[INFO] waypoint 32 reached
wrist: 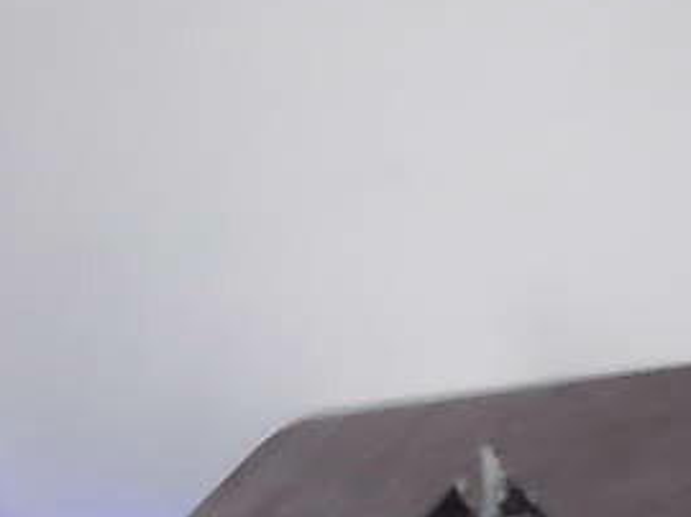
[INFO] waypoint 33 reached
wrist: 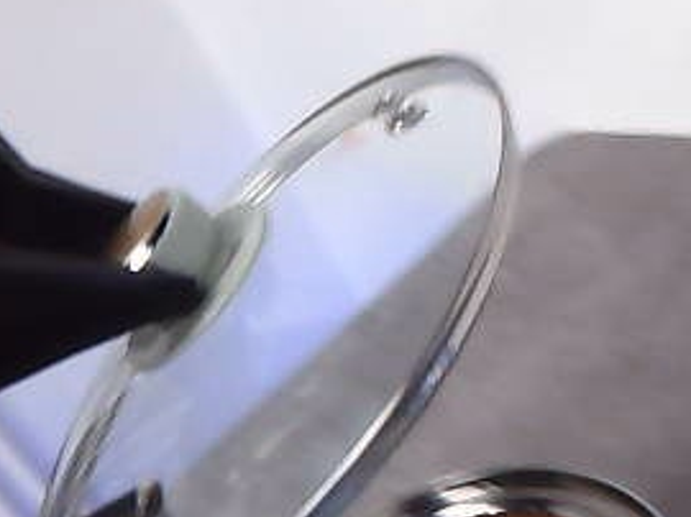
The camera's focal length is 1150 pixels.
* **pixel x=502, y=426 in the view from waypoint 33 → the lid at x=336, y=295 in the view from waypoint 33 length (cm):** 44.6
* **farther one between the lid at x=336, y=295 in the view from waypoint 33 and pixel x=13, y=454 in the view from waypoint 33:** pixel x=13, y=454 in the view from waypoint 33
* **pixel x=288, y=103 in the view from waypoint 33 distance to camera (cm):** 157.9
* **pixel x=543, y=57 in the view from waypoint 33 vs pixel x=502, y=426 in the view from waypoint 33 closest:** pixel x=502, y=426 in the view from waypoint 33
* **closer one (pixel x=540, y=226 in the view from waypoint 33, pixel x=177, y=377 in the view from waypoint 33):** pixel x=177, y=377 in the view from waypoint 33
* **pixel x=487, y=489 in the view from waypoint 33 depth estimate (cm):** 54.3
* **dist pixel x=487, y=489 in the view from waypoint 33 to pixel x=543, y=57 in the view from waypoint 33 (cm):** 66.0
